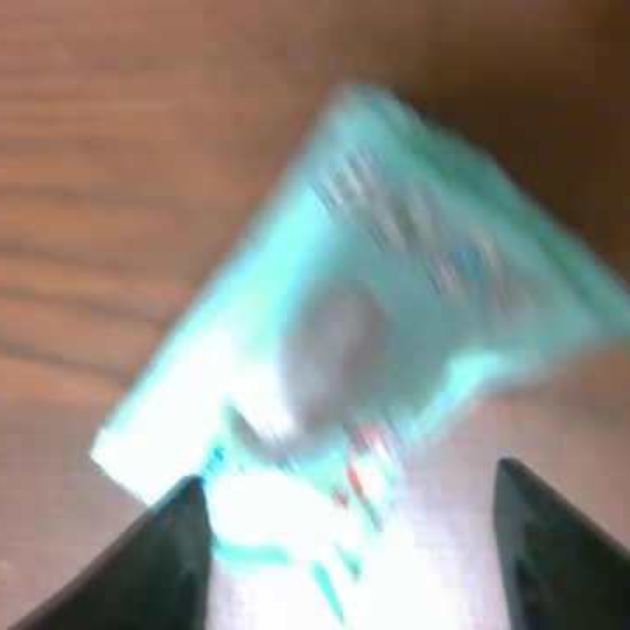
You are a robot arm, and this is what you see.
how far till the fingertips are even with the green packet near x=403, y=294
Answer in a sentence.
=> Along the gripper's pointing direction, the green packet lies ahead of the fingertips by 4.7 cm.
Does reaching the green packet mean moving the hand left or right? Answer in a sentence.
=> The green packet lies to the gripper's right.
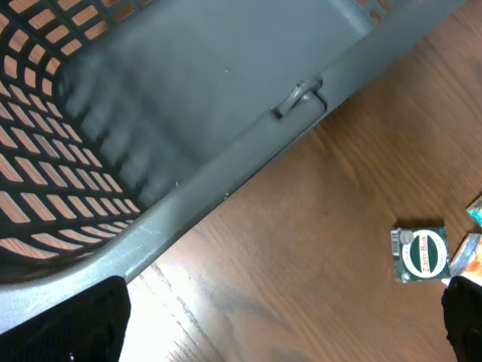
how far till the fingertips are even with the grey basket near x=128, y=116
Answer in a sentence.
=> Along the gripper's pointing direction, the grey basket lies ahead of the fingertips by 28.7 cm.
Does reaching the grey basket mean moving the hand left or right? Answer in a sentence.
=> The grey basket lies to the gripper's left.
